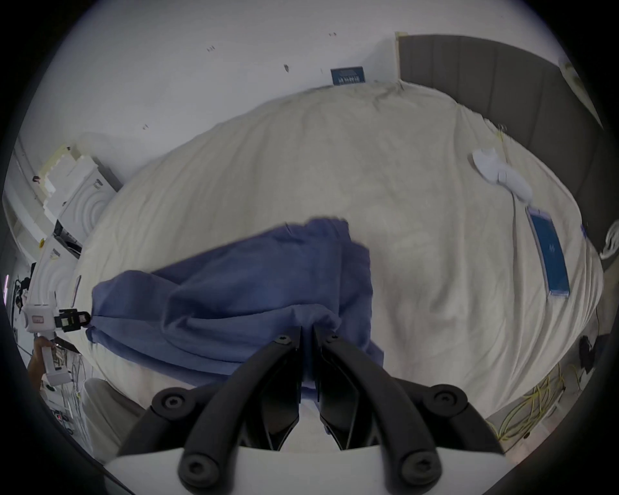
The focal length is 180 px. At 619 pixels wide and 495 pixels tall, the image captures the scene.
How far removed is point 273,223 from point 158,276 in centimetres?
21.5

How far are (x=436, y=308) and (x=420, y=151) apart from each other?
0.258 meters

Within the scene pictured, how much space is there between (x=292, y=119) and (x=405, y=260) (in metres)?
0.492

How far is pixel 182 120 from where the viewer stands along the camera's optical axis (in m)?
0.761

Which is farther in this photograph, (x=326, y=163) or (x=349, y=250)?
(x=326, y=163)

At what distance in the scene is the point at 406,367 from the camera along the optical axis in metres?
0.119

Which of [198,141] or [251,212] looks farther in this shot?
[198,141]

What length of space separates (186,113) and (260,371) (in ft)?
4.291

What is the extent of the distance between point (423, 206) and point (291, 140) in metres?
0.307

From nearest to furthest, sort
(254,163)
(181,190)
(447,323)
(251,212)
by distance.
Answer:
(447,323), (251,212), (254,163), (181,190)

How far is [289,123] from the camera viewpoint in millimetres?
429

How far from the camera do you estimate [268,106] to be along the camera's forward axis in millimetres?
670

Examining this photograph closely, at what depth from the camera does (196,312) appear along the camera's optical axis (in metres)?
0.178

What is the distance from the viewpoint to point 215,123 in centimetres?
83.6

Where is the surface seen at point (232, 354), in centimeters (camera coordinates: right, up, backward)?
(-7.3, -10.1, -14.5)

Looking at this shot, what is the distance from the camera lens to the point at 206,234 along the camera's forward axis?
0.258m

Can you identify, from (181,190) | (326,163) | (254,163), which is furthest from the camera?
(181,190)

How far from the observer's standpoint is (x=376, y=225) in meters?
0.200

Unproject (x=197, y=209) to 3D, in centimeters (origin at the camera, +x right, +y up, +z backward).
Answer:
(-21.4, 7.4, -30.3)

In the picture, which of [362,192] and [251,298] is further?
[362,192]

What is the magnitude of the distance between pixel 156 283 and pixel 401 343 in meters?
0.336

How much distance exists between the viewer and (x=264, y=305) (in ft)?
0.540

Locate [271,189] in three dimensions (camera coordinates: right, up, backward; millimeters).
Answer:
(-61, 92, -276)
